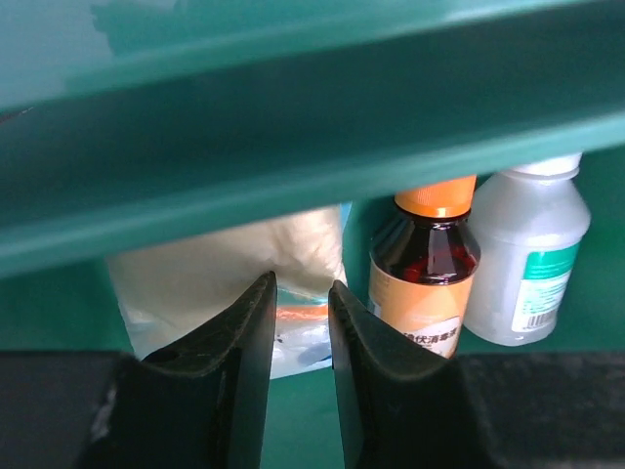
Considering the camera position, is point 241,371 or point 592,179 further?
point 592,179

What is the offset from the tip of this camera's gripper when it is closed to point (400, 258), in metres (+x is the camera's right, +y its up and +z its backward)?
(0.039, 0.011, -0.001)

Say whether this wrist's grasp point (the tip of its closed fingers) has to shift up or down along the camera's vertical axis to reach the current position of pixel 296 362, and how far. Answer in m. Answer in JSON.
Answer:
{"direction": "down", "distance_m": 0.039}

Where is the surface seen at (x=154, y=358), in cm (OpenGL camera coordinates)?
(-2.9, -2.3, -7.4)

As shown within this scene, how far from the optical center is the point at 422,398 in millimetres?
40

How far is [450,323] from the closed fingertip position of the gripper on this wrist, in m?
0.066

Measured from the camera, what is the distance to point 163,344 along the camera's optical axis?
148 mm

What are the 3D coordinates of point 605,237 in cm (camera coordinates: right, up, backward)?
(12.0, 0.0, -15.0)

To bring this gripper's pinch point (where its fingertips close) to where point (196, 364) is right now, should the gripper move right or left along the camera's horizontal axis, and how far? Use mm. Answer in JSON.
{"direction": "left", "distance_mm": 17}

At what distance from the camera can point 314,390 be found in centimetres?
18.7

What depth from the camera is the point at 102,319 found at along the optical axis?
0.157 meters

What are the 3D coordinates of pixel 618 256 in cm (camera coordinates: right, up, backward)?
(12.2, -0.8, -14.7)

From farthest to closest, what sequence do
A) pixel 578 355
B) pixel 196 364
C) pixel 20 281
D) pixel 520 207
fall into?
pixel 520 207, pixel 20 281, pixel 196 364, pixel 578 355

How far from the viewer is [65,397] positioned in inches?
1.24

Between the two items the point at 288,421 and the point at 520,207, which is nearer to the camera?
the point at 520,207

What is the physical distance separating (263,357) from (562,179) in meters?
0.126

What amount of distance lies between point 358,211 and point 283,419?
0.336ft

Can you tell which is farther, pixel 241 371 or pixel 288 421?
pixel 288 421

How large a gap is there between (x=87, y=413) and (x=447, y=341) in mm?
160

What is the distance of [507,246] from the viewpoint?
0.152 metres

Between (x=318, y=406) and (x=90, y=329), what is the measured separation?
0.105m

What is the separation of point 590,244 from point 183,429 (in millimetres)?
175

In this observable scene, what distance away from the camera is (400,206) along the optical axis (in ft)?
0.485

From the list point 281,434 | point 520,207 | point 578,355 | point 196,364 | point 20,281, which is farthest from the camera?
point 281,434

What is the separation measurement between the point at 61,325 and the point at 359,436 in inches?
4.54

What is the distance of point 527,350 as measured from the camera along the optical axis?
185 millimetres

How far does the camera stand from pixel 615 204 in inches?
5.61
